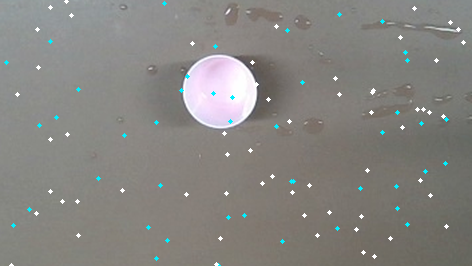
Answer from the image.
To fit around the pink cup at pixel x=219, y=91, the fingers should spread 7.9 cm.
